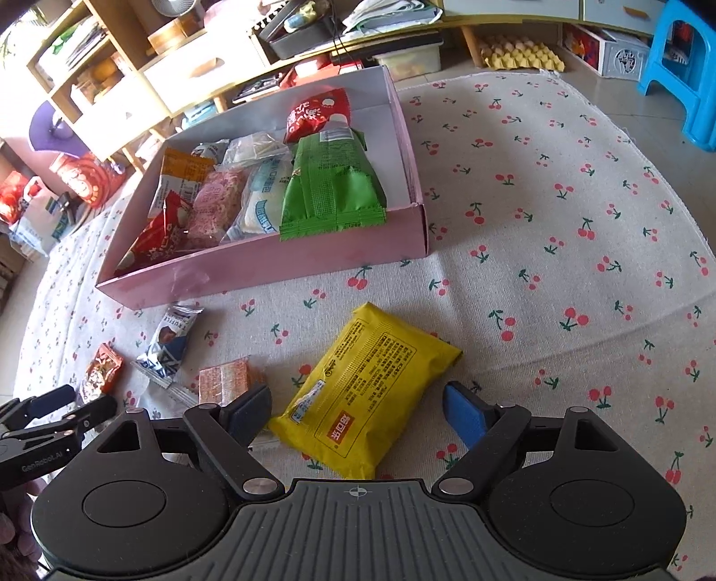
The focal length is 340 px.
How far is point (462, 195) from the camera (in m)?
0.21
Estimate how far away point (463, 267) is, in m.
0.18
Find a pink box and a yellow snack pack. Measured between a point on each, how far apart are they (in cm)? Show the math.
Pink box: pixel (254, 261), depth ≈ 19.1 cm
Yellow snack pack: pixel (356, 400), depth ≈ 12.8 cm
Gap in the image plane ≈ 8.9 cm
Depth gap = 19.1 - 12.8 = 6.3 cm
Distance = √(gap in the image plane² + depth gap²) = √(8.9² + 6.3²) = 10.9 cm
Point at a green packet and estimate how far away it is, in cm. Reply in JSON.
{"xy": [334, 190], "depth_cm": 16.1}
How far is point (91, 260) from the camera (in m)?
0.31
